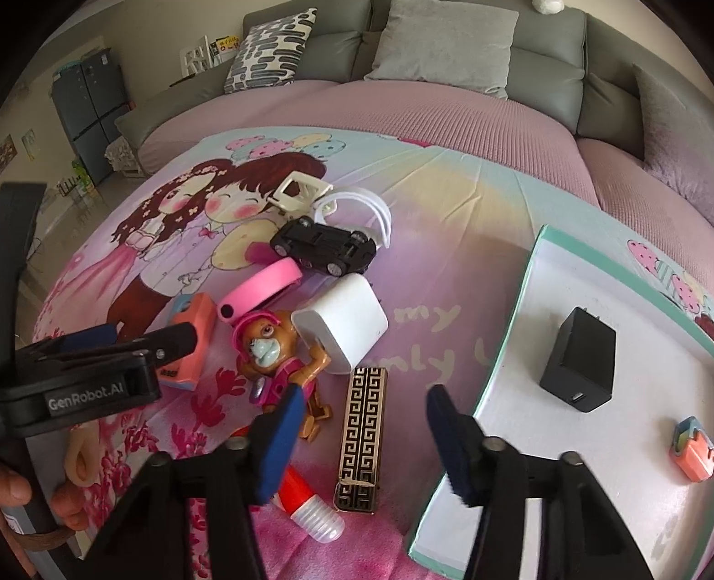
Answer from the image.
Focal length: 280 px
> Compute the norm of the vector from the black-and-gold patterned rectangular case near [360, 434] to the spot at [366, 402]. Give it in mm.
18 mm.
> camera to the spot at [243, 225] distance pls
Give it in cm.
25.5 cm.
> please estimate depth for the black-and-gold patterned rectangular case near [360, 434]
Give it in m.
0.127 m.
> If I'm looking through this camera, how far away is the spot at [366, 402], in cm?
13.8 cm.
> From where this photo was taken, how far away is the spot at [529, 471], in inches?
2.2 in.
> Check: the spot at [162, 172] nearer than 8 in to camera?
Nope.
